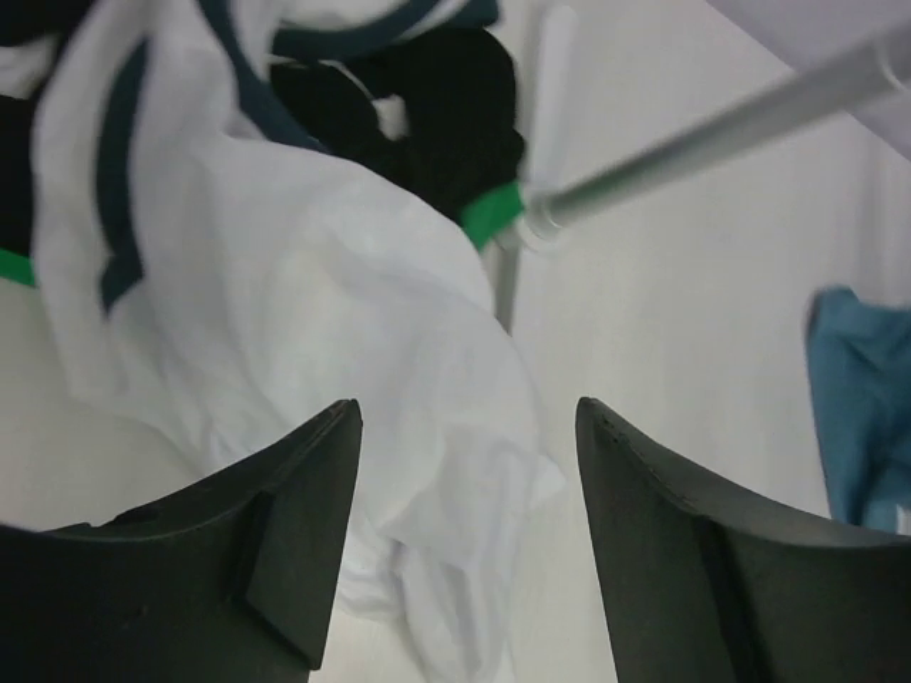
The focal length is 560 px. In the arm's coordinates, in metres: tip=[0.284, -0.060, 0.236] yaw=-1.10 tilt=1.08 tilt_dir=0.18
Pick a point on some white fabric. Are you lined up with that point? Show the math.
White fabric: at (305, 285)
Where the gripper would land if lowered straight down: (301, 415)
Gap right in the image ≈ -0.024 m
Gap up in the image ≈ 0.054 m
Image right, in the arm's axes = (cos(yaw), sin(yaw)) = (cos(-1.10), sin(-1.10)) = (0.454, -0.891)
Image up, in the arm's axes = (-sin(yaw), cos(yaw)) = (0.891, 0.454)
Move = gap right × image right + gap up × image up = -0.024 × (0.454, -0.891) + 0.054 × (0.891, 0.454) = (0.037, 0.046) m
Target = tip + move = (0.284, -0.060) + (0.037, 0.046) = (0.321, -0.014) m
Distance to move = √(0.037² + 0.046²) = 0.059 m
Lined up (within 0.02 m)? 0.059 ≥ 0.02, so no
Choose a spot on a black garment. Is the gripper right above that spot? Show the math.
Black garment: at (453, 74)
Where the gripper would land if lowered straight down: (301, 415)
Gap right in the image ≈ 0.068 m
Gap up in the image ≈ 0.204 m
Image right, in the arm's axes = (cos(yaw), sin(yaw)) = (cos(-1.10), sin(-1.10)) = (0.454, -0.891)
Image up, in the arm's axes = (-sin(yaw), cos(yaw)) = (0.891, 0.454)
Move = gap right × image right + gap up × image up = 0.068 × (0.454, -0.891) + 0.204 × (0.891, 0.454) = (0.213, 0.032) m
Target = tip + move = (0.284, -0.060) + (0.213, 0.032) = (0.497, -0.028) m
Distance to move = √(0.213² + 0.032²) = 0.215 m
Lined up (within 0.02 m)? 0.215 ≥ 0.02, so no
